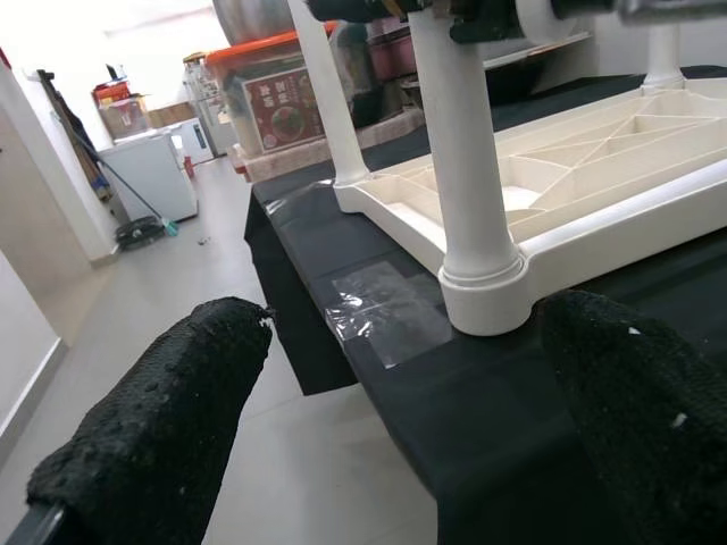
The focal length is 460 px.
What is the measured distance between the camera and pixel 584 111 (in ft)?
1.961

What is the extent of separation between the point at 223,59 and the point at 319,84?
2.378ft

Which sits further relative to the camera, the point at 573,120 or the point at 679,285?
the point at 573,120

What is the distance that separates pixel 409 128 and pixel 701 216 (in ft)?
3.271

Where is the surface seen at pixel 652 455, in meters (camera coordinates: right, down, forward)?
(0.040, 0.025, 0.064)

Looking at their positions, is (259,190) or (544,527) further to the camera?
(259,190)

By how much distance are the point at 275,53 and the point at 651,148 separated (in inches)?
38.80

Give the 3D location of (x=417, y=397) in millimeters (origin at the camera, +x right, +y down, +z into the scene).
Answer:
(26, 64, 241)

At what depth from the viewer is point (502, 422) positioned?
0.692 feet

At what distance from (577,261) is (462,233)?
0.085 m

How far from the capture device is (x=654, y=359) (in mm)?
68

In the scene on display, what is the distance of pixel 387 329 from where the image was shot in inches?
12.13

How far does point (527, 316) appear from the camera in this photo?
0.902ft

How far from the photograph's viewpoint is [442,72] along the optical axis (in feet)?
0.751

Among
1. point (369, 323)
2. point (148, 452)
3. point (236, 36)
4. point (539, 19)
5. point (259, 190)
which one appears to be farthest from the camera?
point (236, 36)

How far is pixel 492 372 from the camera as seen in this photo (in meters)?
0.244

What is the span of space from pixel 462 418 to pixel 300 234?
36.5 cm

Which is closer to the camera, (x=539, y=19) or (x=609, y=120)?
(x=539, y=19)

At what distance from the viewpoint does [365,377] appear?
0.879 ft

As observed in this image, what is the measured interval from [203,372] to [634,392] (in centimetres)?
6.6

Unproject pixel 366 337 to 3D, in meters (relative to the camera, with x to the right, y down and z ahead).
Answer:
(0.000, 0.042, 0.306)

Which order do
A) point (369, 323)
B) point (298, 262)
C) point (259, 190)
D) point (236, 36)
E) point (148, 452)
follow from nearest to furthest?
1. point (148, 452)
2. point (369, 323)
3. point (298, 262)
4. point (259, 190)
5. point (236, 36)

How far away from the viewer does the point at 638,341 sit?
0.072 meters
